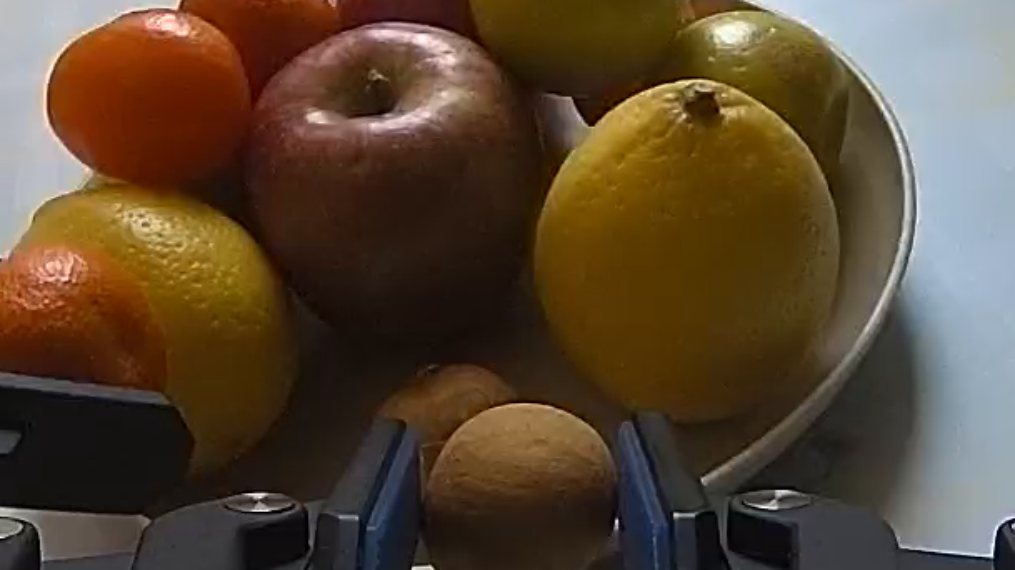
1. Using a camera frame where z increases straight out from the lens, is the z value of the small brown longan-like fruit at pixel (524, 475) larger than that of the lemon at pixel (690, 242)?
No
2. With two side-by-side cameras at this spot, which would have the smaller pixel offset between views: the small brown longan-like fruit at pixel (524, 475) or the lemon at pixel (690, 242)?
The lemon
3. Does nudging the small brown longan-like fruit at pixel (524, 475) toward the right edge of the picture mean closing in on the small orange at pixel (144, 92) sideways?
No
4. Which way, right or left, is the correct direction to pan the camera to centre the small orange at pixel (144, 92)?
Left
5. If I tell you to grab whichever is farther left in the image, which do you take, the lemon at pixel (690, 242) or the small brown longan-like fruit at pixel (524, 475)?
The small brown longan-like fruit
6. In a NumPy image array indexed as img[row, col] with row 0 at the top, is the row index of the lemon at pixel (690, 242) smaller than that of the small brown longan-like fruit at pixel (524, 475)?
Yes
